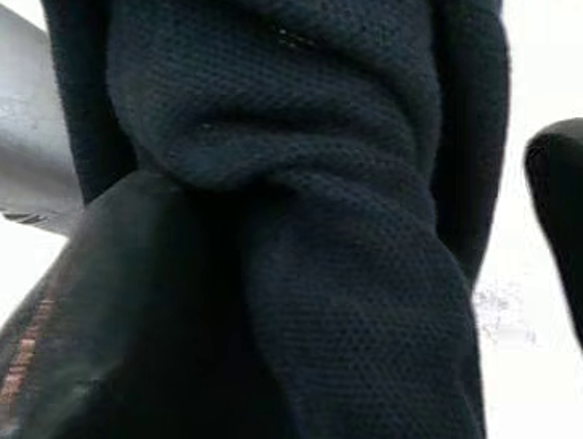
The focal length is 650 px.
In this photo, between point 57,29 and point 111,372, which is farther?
point 57,29

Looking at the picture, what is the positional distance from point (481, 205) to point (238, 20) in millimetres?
48

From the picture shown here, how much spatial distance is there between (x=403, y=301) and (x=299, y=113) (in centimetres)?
2.5

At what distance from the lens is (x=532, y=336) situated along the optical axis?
2.640ft

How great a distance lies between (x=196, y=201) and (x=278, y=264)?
0.012 m

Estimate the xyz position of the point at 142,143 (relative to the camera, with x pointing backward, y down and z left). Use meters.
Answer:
(-0.080, -0.009, 0.018)

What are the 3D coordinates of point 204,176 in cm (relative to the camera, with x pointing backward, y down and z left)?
(-8.0, -0.5, 1.0)

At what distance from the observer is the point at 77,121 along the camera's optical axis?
0.093m

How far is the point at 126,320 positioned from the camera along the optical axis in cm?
6.3

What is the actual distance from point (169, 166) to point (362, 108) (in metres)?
0.024

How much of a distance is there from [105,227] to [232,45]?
2.5cm

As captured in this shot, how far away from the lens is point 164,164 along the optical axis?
77 millimetres

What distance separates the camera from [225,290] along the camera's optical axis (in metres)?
0.080

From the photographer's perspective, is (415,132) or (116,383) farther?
(415,132)

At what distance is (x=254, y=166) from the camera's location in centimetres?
7.8

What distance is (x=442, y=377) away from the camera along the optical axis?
2.82 inches

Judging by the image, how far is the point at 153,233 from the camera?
0.238 ft

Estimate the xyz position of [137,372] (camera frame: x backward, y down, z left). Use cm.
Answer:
(-6.1, 1.4, 1.4)

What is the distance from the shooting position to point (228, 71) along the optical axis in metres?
0.075

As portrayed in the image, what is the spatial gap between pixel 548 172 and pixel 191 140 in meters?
0.048
